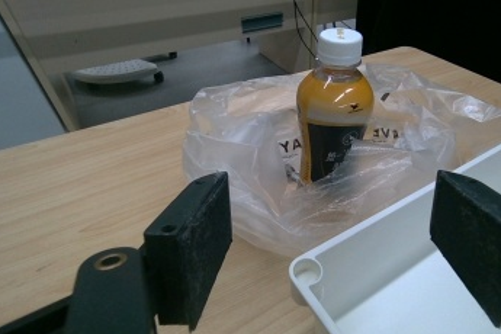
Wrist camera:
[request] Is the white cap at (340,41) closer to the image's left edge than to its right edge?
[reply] no
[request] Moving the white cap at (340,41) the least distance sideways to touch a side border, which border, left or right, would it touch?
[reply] right
